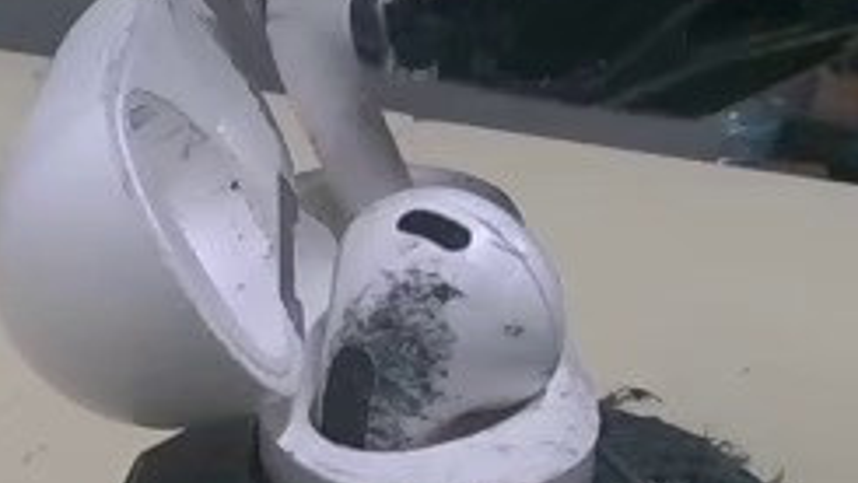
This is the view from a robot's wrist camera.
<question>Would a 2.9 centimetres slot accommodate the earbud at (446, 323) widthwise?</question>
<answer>yes</answer>
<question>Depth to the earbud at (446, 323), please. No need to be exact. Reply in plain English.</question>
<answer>The camera is 8 centimetres from the earbud at (446, 323).</answer>
